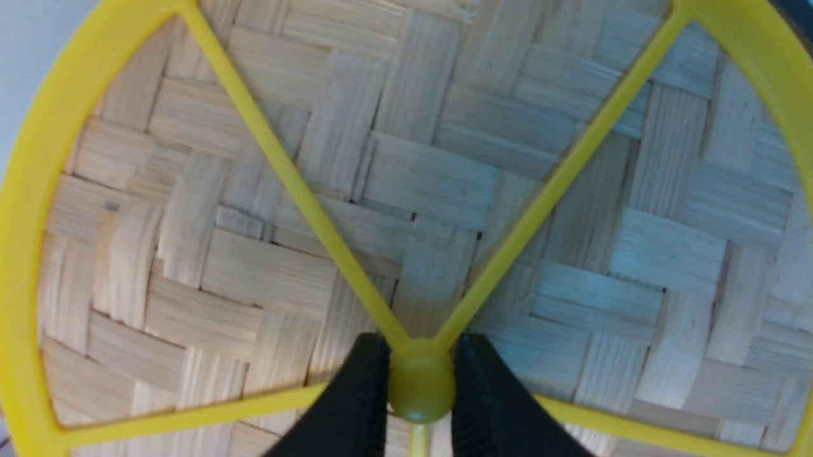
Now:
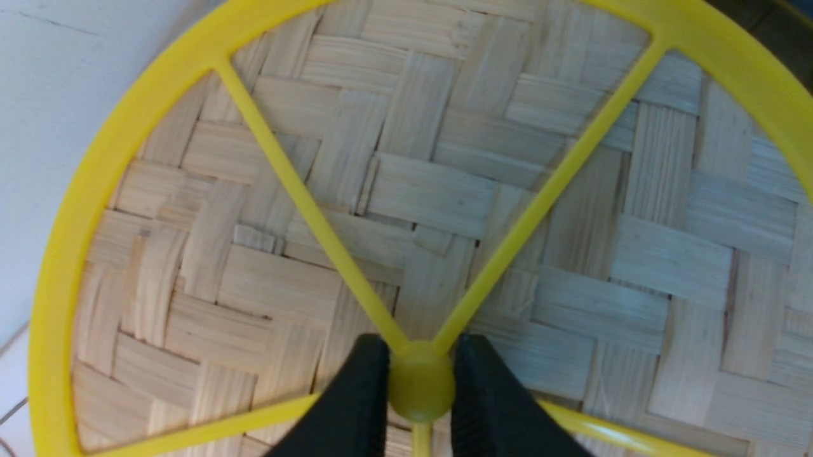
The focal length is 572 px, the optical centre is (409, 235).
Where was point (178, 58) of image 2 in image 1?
out of view
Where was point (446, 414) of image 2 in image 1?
moved
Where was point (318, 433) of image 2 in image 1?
on the gripper
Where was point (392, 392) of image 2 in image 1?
on the gripper
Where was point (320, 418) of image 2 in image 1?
on the gripper
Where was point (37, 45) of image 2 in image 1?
out of view
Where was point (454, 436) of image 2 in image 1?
on the gripper
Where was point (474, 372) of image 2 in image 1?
on the gripper
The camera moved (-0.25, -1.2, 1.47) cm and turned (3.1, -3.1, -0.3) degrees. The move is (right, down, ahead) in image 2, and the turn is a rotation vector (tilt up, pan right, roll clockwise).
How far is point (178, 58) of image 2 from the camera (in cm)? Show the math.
Same point in image 1: out of view, so can't triangulate
Depth by eye ≈ 13.9 cm
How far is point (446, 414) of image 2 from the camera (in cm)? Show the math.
Same point in image 1: it moved, so can't triangulate
Depth by eye ≈ 11.6 cm
